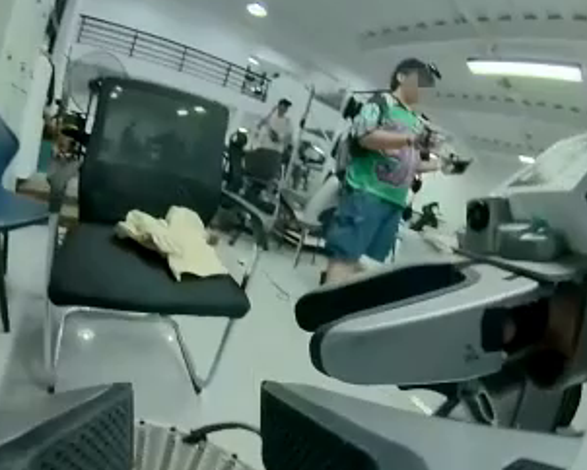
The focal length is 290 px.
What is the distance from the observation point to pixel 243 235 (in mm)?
3188

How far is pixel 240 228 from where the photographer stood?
10.218 feet

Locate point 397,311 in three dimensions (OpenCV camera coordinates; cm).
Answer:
(3.7, 2.6, 10.5)

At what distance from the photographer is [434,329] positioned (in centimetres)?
9.9

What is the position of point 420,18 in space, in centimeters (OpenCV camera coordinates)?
(146.3, -219.8, 274.8)

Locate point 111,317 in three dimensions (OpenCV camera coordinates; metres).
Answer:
(-0.728, 0.353, 1.021)

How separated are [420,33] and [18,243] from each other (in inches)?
161.88

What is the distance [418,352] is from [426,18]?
3.729 m

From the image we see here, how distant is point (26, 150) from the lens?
1558 millimetres

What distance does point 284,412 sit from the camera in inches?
4.01

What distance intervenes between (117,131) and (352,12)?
3308mm

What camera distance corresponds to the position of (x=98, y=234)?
0.734 meters

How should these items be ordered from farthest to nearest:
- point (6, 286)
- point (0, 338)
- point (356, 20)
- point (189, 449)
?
point (356, 20) → point (6, 286) → point (0, 338) → point (189, 449)

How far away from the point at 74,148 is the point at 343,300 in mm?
4472

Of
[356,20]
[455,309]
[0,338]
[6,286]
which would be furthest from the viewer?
[356,20]

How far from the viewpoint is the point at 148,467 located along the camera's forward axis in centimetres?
30.8

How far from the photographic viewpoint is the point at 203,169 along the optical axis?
0.961 m

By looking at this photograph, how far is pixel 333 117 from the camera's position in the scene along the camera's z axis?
10.600 feet

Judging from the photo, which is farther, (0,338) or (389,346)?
(0,338)

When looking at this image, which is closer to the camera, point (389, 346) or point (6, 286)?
point (389, 346)

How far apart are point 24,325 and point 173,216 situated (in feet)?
2.315

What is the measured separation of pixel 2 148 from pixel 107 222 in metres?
0.644

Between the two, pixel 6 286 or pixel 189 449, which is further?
pixel 6 286
